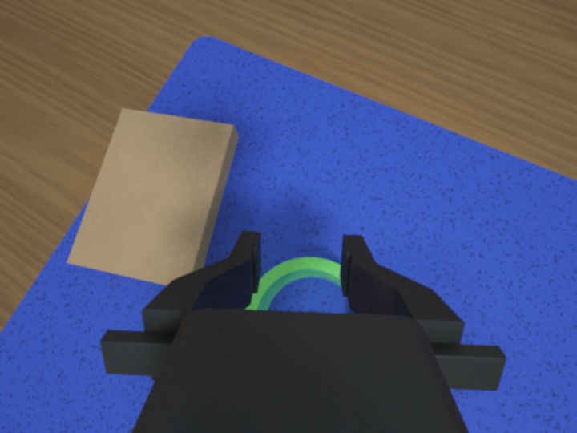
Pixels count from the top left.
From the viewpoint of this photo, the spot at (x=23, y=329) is 13.4 in away.
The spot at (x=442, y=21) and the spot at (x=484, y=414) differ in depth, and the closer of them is the spot at (x=484, y=414).
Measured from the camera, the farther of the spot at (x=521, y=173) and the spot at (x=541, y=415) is the spot at (x=521, y=173).
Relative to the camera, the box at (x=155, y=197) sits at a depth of 13.3 in.
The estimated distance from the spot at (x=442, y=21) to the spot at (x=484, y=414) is 13.7 in.
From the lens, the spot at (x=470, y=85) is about 14.2 in away.
